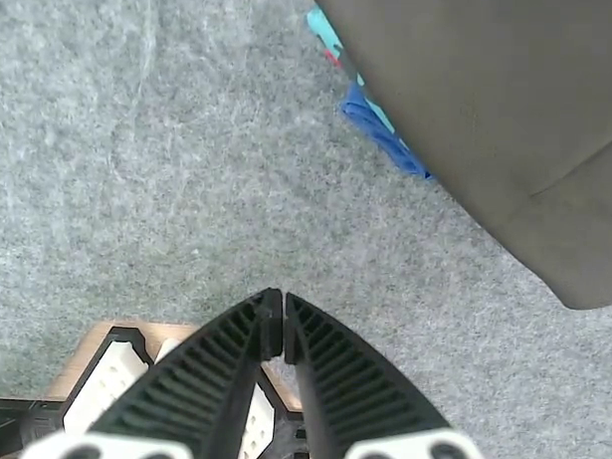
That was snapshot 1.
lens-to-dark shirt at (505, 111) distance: 14.2 cm
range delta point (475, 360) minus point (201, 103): 5.2 cm
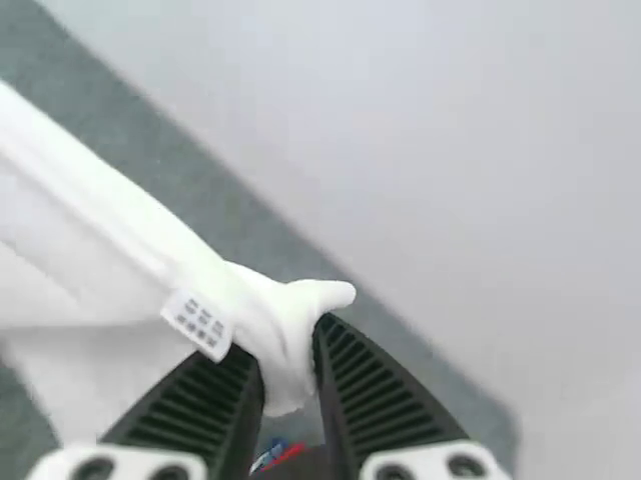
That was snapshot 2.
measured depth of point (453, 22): 40.5 cm
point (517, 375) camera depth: 64.5 cm
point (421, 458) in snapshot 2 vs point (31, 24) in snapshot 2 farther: Point (31, 24) in snapshot 2
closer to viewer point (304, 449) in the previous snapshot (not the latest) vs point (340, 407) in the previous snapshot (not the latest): Point (340, 407) in the previous snapshot (not the latest)
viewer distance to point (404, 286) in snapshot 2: 61.8 cm
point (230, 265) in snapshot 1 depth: 22.7 cm
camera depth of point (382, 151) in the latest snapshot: 50.8 cm
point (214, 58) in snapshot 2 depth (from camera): 50.8 cm
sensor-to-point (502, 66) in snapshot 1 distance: 13.9 cm
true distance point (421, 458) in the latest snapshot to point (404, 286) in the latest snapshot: 55.5 cm
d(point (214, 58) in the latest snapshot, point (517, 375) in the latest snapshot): 57.7 cm
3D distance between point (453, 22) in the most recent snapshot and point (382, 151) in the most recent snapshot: 14.8 cm
